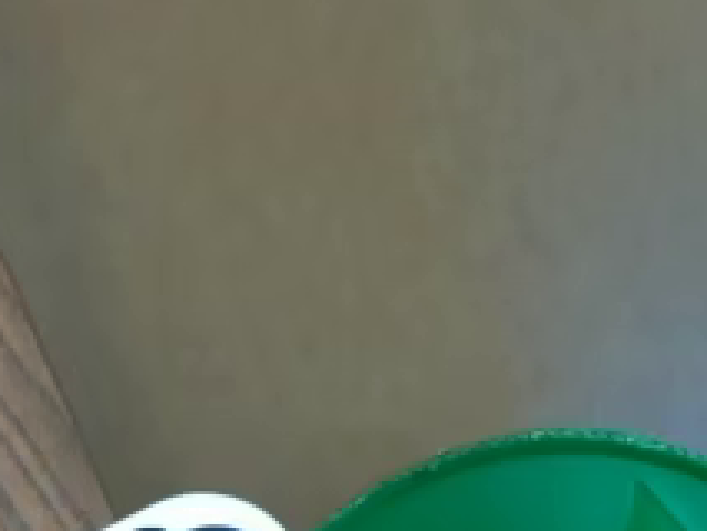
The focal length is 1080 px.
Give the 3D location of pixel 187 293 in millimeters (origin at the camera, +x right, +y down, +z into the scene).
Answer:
(-43, 7, 316)

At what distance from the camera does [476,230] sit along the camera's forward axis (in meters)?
0.265

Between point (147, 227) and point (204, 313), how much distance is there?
3.1 cm

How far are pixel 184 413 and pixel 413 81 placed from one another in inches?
4.45

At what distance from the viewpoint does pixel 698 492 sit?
83 mm

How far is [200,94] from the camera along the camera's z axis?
0.314m

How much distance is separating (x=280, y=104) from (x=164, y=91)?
4.0 cm

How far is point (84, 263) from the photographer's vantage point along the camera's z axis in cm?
33.3

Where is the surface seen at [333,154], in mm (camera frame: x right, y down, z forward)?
(-4, -29, 289)

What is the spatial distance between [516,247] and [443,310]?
2.6 centimetres

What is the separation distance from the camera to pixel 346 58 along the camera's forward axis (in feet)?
0.937

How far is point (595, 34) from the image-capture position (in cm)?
24.4

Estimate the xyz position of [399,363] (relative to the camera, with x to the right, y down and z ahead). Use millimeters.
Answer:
(13, 24, 279)

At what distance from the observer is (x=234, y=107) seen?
30.7 cm

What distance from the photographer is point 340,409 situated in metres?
0.289

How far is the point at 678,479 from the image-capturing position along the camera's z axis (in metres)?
0.083

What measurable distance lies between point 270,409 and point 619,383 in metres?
0.100
